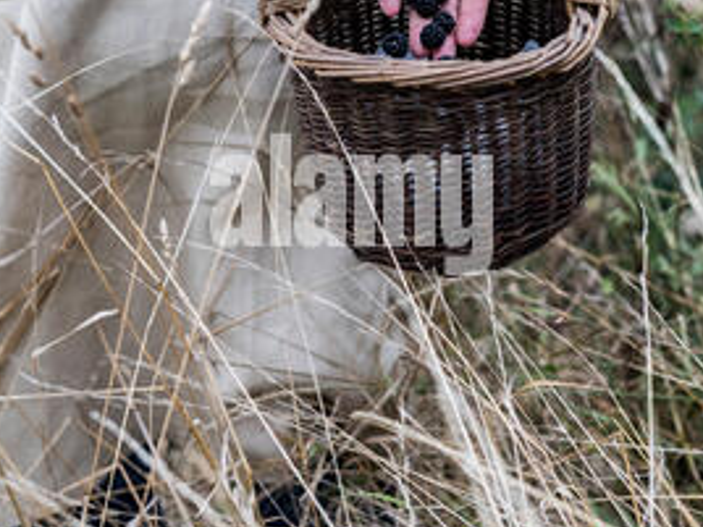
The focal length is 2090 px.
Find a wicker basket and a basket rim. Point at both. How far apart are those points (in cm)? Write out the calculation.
Wicker basket: pixel (455, 95), depth ~ 151.2 cm
Basket rim: pixel (439, 74), depth ~ 148.9 cm
Difference in the image plane ~ 1.8 cm
Depth difference = 151.2 - 148.9 = 2.3 cm
Distance = sqrt(difference in the image plane**2 + depth difference**2) = sqrt(1.8**2 + 2.3**2) = 2.9 cm
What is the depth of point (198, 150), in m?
1.770
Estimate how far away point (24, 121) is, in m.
1.701
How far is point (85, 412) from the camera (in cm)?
189.6
